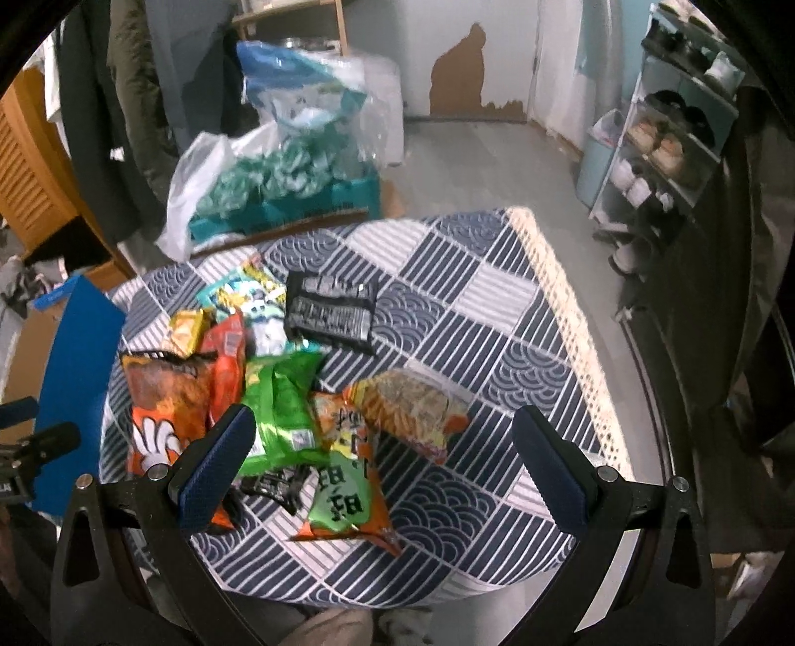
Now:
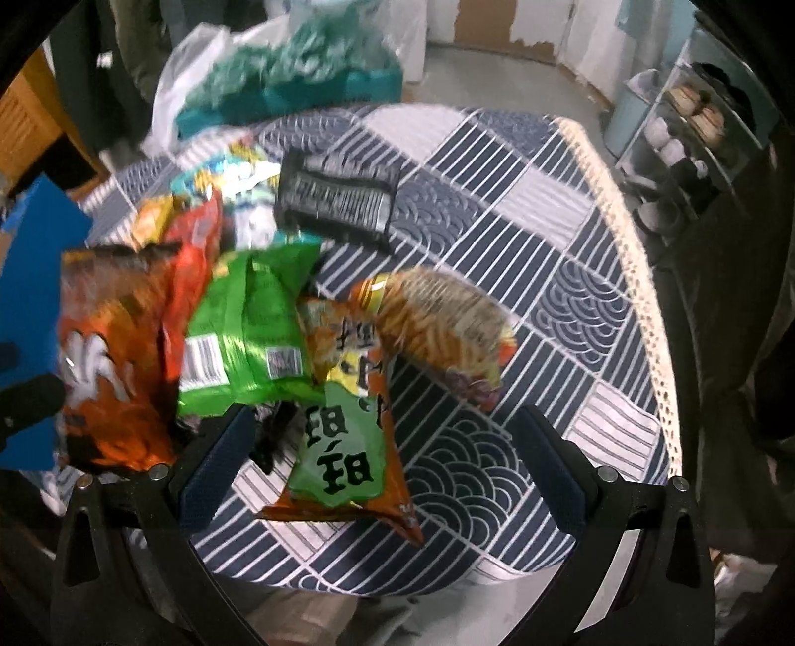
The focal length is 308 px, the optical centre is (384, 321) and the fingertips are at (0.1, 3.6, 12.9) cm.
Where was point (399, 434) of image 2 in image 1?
[385, 486]
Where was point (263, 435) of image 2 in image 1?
[288, 489]
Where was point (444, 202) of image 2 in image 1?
[413, 307]
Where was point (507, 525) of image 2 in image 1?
[471, 547]
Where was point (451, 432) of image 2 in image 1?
[425, 482]
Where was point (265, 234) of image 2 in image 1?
[278, 344]
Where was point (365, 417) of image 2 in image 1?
[356, 472]
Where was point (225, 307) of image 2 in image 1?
[260, 404]
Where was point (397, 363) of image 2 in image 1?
[381, 436]
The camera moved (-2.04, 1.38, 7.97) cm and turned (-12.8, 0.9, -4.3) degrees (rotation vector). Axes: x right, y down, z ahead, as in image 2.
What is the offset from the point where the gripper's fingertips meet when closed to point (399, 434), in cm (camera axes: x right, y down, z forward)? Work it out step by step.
Same point in image 1: (385, 486)
Lens distortion: too large to triangulate
Depth by eye ~ 18.3 cm
Right of the camera ~ 0.9 cm
Down from the camera ~ 7.0 cm
Offset = (right, down, depth) - fingertips = (0.9, 7.0, 18.3) - (0.1, 3.6, 12.9) = (0.8, 3.4, 5.4) cm
Between the fingers? no
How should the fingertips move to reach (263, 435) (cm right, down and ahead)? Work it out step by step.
Same point in image 1: (288, 489)
Lens distortion: too large to triangulate
Depth by eye ~ 16.2 cm
Right of the camera ~ -7.1 cm
Down from the camera ~ 6.7 cm
Offset = (right, down, depth) - fingertips = (-7.1, 6.7, 16.2) - (0.1, 3.6, 12.9) = (-7.2, 3.1, 3.3) cm
Between the fingers? no
